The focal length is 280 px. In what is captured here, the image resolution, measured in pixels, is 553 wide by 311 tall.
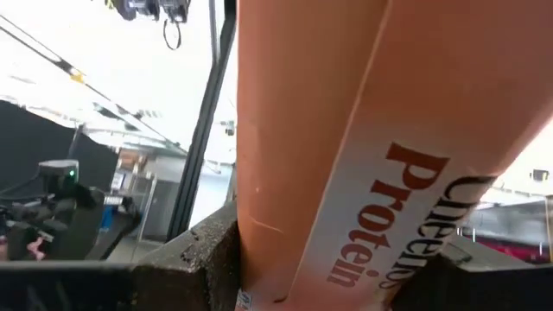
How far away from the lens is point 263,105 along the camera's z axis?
0.178 feet

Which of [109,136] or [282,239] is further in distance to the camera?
[109,136]

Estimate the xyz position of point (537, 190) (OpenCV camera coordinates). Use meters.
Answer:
(3.772, 0.488, 3.982)

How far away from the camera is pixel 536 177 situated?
3.950m

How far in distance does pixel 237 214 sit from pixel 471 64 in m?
0.066

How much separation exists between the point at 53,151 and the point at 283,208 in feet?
9.389

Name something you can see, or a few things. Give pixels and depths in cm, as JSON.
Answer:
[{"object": "orange cardboard cereal box", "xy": [346, 129], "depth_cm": 5.1}]

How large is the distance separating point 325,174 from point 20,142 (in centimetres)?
273.1

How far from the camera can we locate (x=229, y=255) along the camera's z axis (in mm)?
75

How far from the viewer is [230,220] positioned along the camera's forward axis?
8.0 centimetres

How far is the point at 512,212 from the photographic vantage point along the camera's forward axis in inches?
162.66

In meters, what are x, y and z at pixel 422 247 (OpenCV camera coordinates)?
(0.033, 0.020, 0.062)

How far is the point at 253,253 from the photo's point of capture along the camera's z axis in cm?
7.7

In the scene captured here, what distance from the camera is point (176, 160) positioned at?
14.859ft

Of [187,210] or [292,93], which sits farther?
[187,210]

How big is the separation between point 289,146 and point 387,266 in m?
0.039

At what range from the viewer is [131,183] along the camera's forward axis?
3979mm

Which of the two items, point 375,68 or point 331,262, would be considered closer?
point 375,68
